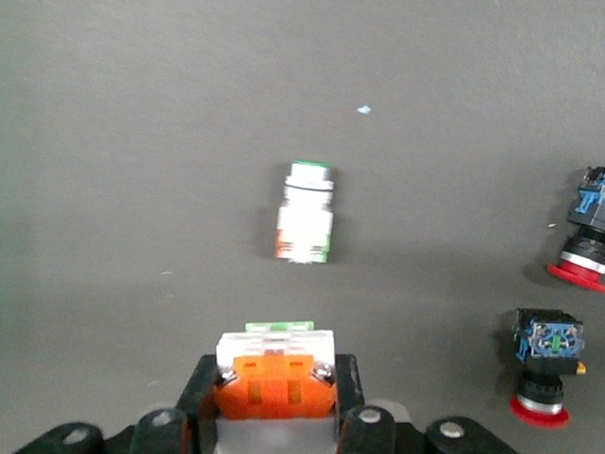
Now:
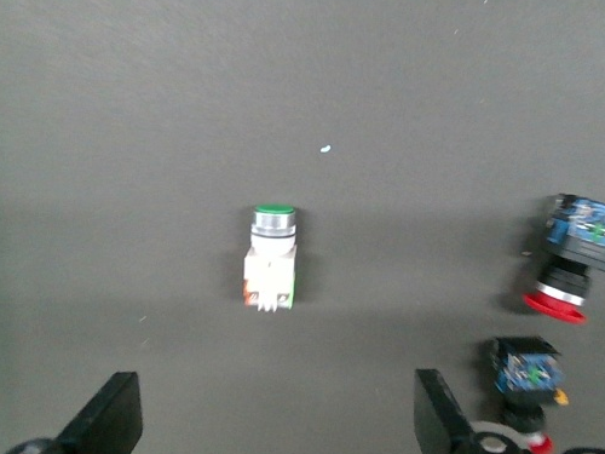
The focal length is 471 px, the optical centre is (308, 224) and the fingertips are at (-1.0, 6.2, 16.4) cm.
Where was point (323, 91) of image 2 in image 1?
[365, 53]
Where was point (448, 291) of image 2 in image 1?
[475, 257]
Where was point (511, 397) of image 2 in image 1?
[532, 366]
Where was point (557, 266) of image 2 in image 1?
[583, 236]
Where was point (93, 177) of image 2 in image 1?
[130, 124]
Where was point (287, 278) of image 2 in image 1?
[322, 230]
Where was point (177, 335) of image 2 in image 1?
[204, 290]
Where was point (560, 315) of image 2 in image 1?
[585, 283]
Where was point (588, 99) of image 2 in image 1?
out of view
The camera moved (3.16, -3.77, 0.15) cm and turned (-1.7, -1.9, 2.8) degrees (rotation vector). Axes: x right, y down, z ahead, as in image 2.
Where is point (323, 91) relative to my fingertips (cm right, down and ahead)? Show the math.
Match in image 1: (365, 53)
Lens distortion: small
Corrected for the turn = (365, 53) rotated by (1.7, 1.9, -2.8) degrees = (373, 33)
Disparity in y = 33 - 91 = -58 px
Pixels from centre = 33 - 224 = -191 px
Depth = (focal length × move down - pixels from centre × move ahead) / disparity = (471 × (-3.77) - (-191) × 0.15) / (-58) = (-1775.67 - (-28.65)) / (-58) = -1747.02 / (-58) = 30.1 cm
Right of the camera = (x - centre x) × depth / focal length = (323 - 308) × 30.1 / 471 = 1.0 cm
Down from the camera = (y - centre y) × depth / focal length = (91 - 224) × 30.1 / 471 = -8.5 cm
From the fingertips = (right, down, depth) - fingertips = (1.0, -8.5, 30.1) - (-1.0, 6.2, 16.4) = (2.0, -14.7, 13.7) cm
Between the fingers? no
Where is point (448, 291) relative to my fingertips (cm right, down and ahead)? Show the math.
Match in image 1: (475, 257)
Lens distortion: small
Corrected for the turn = (475, 257) rotated by (1.7, 1.9, -2.8) degrees = (494, 235)
Disparity in y = 235 - 291 = -56 px
Pixels from centre = 235 - 224 = 11 px
Depth = (focal length × move down - pixels from centre × move ahead) / disparity = (471 × (-3.77) - 11 × 0.15) / (-56) = (-1775.67 - 1.65) / (-56) = -1777.32 / (-56) = 31.7 cm
Right of the camera = (x - centre x) × depth / focal length = (448 - 308) × 31.7 / 471 = 9.4 cm
Down from the camera = (y - centre y) × depth / focal length = (291 - 224) × 31.7 / 471 = 4.5 cm
From the fingertips = (right, down, depth) - fingertips = (9.4, 4.5, 31.7) - (-1.0, 6.2, 16.4) = (10.4, -1.7, 15.3) cm
Between the fingers? no
